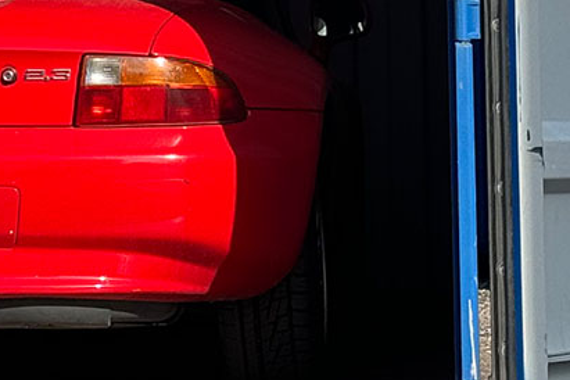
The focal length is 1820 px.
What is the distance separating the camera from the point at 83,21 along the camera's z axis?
4.12m

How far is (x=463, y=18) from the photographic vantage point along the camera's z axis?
12.3ft

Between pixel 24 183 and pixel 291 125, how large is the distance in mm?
720

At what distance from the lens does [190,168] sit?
4.02 metres

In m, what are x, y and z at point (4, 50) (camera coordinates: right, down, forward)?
(-0.62, -0.31, 4.02)

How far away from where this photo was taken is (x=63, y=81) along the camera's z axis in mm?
4001

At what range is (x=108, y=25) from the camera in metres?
4.12

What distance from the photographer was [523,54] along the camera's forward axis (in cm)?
381

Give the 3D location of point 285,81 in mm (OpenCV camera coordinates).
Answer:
(0, -262, 4395)

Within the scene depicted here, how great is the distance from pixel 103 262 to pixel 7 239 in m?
0.22

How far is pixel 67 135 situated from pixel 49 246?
25cm

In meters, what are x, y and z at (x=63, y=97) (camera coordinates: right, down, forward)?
(-0.49, -0.20, 4.00)

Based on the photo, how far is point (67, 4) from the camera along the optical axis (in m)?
4.22

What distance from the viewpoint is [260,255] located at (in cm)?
417

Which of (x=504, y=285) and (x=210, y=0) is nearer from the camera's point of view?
(x=504, y=285)

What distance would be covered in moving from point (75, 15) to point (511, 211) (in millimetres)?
1103

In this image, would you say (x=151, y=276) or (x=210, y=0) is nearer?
(x=151, y=276)

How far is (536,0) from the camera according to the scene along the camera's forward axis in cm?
386

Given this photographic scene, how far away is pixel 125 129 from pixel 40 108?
7.6 inches

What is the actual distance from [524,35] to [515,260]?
1.53 feet
